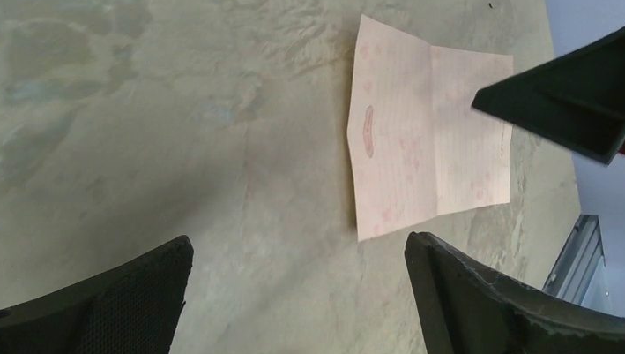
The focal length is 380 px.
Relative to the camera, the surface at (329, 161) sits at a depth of 240 mm.
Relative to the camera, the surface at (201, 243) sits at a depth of 186 mm.
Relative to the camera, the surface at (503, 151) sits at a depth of 399 mm.
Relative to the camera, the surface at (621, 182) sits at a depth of 548 mm.
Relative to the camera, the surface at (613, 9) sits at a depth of 456 mm.
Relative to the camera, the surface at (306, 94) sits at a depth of 228 mm.
